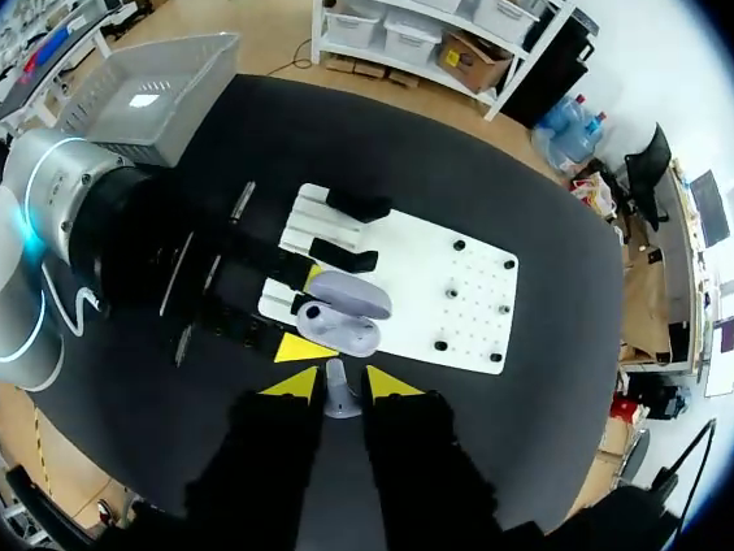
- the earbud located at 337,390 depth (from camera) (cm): 9.9
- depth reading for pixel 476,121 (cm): 141.9
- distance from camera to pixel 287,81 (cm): 34.3
